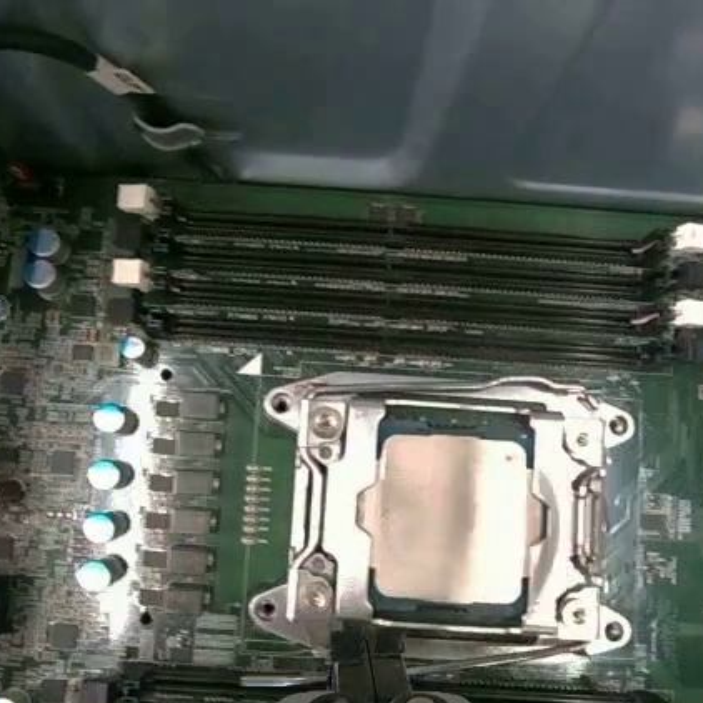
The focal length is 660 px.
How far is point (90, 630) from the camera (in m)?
0.18
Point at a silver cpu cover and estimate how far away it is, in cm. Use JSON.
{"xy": [417, 517], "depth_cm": 17.3}
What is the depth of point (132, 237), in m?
0.17
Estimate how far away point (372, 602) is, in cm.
17.4
